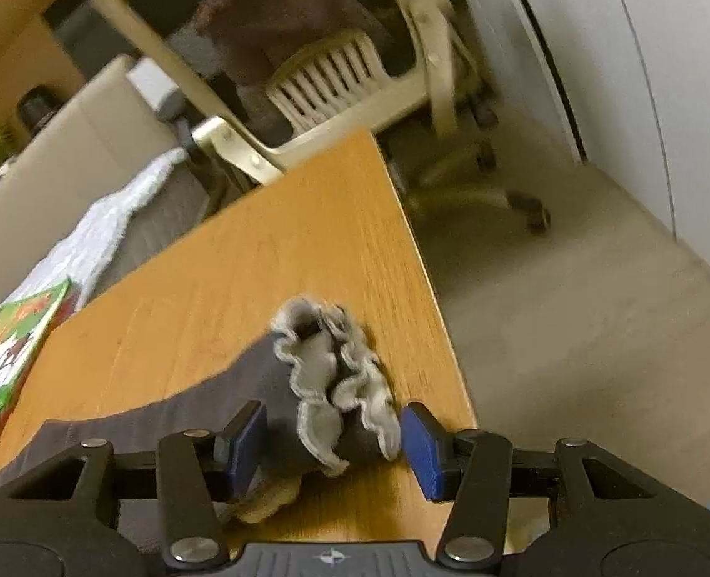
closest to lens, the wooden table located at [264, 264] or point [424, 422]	point [424, 422]
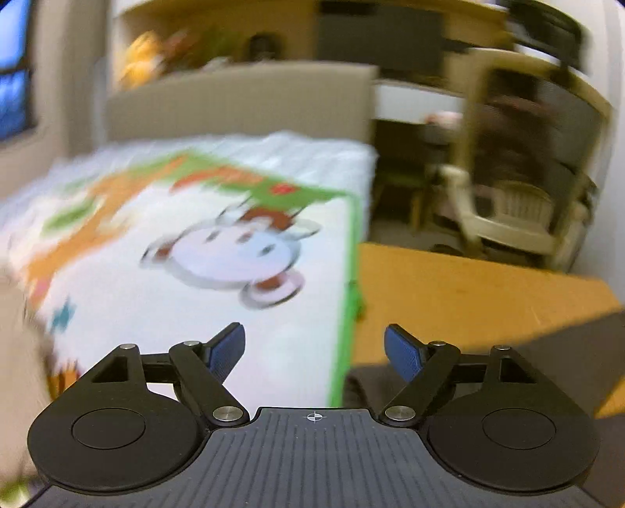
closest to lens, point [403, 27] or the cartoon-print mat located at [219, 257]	the cartoon-print mat located at [219, 257]
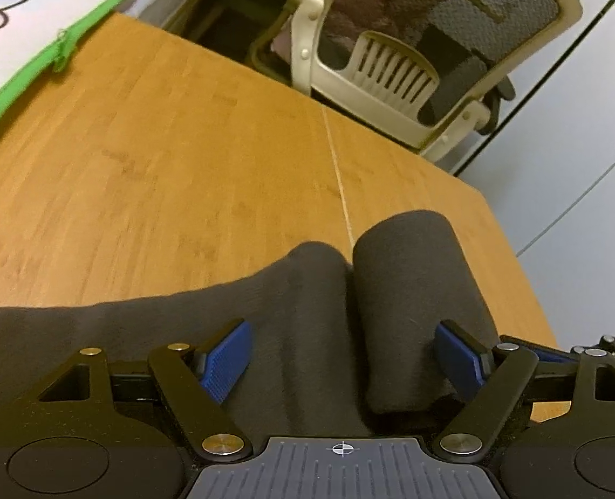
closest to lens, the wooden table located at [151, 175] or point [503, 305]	the wooden table located at [151, 175]
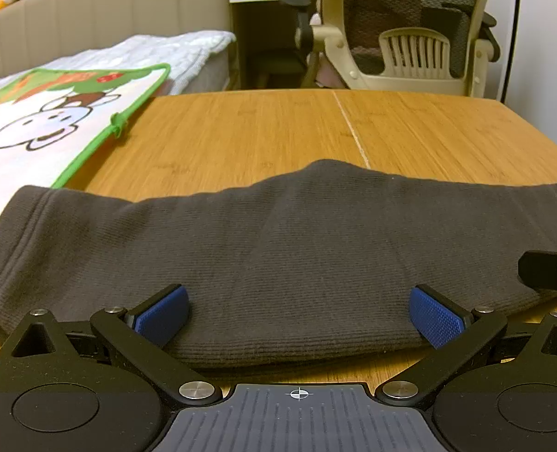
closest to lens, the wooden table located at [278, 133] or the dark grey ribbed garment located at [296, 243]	the dark grey ribbed garment
